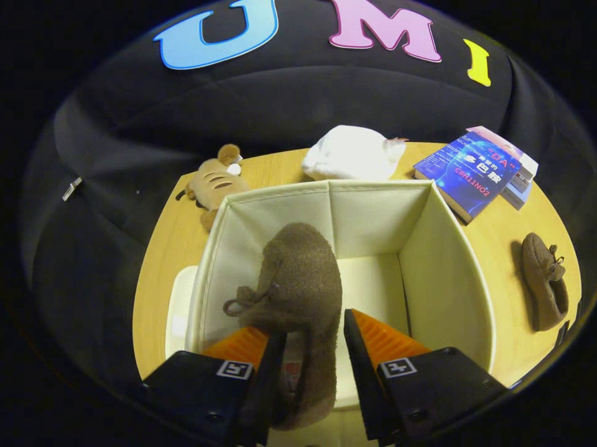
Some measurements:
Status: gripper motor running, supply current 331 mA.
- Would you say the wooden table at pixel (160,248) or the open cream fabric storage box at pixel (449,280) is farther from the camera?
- The wooden table
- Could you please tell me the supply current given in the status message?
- 331 mA
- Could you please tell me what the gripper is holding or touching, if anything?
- The gripper appears to have a brown fuzzy shoe between its fingers.
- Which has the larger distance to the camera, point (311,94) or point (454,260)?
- Point (311,94)
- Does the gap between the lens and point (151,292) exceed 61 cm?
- No
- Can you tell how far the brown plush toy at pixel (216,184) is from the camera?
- Roughly 38.5 cm
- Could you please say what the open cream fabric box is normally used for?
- Storing household items
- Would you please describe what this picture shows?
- A gripper reaches over an open cream box on a wooden table with brown shoes, a plush toy and a blue book around, in front of a dark backdrop with colorful letters.
